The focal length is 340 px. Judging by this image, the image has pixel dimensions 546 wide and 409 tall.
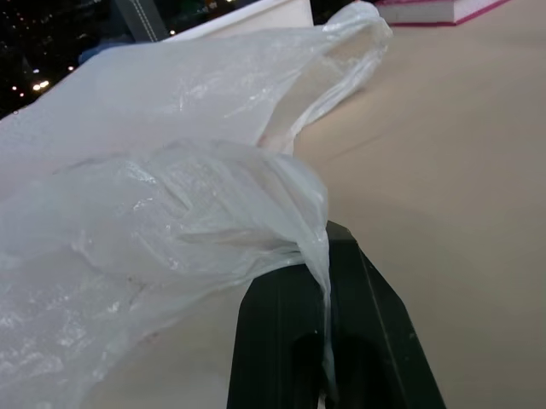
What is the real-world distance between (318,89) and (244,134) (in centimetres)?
8.1

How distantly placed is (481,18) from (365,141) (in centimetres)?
28.3

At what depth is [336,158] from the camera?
0.788 ft

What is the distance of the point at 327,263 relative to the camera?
67 mm

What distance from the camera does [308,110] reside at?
0.922 ft

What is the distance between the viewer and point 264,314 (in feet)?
0.201

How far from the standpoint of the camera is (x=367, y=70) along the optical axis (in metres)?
0.290

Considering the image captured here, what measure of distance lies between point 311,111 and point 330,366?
9.80 inches

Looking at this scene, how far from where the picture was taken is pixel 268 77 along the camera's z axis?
0.240 meters

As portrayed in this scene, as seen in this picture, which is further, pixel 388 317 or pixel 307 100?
pixel 307 100

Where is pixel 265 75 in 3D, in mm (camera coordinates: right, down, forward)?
(-5, -94, 240)

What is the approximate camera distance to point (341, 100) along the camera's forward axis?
311 millimetres

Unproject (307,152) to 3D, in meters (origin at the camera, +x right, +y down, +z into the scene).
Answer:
(0.027, -0.041, 0.262)

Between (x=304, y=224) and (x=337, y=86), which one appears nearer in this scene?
(x=304, y=224)

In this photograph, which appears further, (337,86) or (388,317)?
(337,86)

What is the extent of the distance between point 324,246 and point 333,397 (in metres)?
0.029

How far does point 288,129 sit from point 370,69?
95 millimetres

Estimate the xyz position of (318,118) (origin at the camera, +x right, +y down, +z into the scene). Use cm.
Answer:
(3.9, -7.7, 29.2)

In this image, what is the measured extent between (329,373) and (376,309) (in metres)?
0.015

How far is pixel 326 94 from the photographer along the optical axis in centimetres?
28.4

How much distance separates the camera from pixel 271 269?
0.070 m
